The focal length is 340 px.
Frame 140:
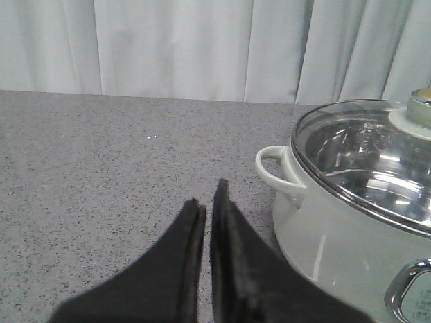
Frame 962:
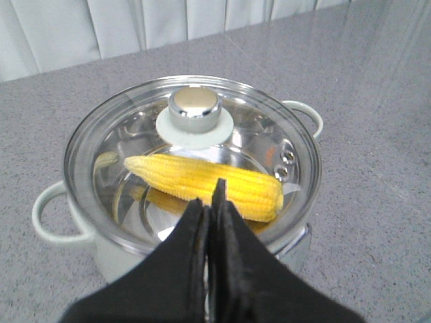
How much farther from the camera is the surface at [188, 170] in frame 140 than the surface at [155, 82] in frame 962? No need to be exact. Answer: 137 mm
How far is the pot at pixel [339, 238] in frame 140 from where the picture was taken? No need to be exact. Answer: 283 mm
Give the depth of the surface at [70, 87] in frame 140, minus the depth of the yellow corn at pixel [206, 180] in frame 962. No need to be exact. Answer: 397 mm
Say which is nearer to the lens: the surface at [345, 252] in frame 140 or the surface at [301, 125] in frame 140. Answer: The surface at [345, 252] in frame 140
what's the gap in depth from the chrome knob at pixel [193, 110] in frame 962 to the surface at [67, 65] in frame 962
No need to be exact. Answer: 391 mm
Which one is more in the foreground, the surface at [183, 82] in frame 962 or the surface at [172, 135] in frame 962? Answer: The surface at [172, 135] in frame 962
